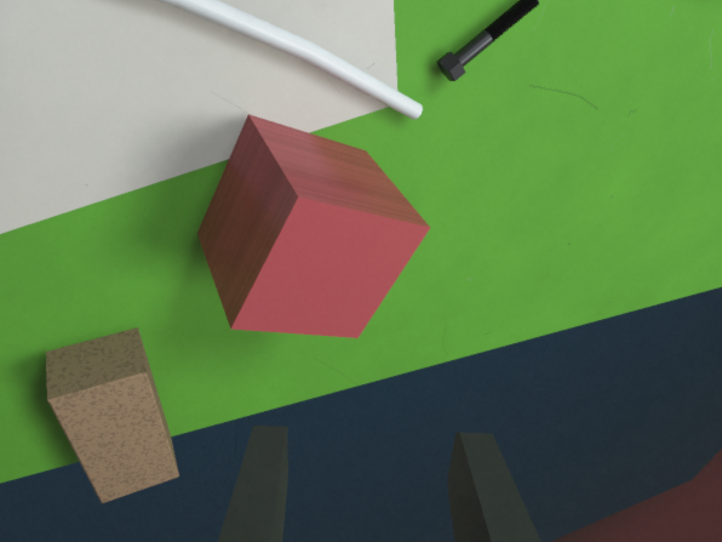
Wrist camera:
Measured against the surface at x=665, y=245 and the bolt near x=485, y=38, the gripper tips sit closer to the bolt near x=485, y=38.
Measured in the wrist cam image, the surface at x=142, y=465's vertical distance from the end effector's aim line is 5.7 inches down.
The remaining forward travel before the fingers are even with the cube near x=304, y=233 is 3.7 inches.
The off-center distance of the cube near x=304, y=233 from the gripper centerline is 0.6 inches left.
